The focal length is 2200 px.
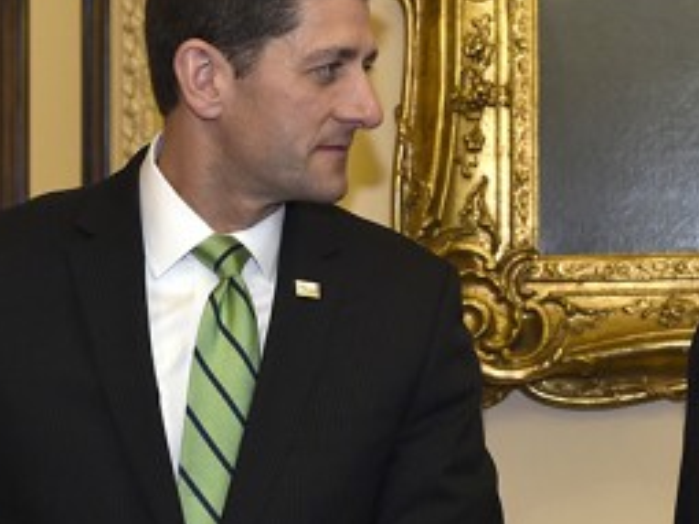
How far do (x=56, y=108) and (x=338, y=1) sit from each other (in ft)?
7.54

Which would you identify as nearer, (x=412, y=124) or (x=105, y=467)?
(x=105, y=467)

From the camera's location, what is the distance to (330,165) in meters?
2.93

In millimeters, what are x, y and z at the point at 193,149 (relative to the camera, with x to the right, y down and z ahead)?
(-208, -150, 2965)

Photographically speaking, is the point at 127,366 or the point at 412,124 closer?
the point at 127,366

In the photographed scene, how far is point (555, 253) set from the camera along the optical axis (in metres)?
4.13

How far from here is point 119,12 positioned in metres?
4.53

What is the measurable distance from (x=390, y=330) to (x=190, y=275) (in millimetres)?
272

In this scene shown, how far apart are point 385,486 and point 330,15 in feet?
2.09

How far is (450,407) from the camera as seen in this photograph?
295 cm

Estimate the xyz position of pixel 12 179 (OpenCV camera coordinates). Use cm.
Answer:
(-79, -19, 524)

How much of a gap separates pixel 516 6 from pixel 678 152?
41cm

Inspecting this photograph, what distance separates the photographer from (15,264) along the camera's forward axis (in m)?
2.89

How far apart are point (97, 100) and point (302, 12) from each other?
2247 millimetres

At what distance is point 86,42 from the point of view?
203 inches

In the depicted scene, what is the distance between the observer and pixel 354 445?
2826 mm

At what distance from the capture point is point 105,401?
2787mm

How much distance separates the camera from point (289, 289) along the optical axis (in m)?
2.90

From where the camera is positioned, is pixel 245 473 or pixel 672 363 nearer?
pixel 245 473

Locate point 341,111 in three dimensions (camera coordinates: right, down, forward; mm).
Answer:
(-11, -201, 2938)

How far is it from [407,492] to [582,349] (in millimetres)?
1293
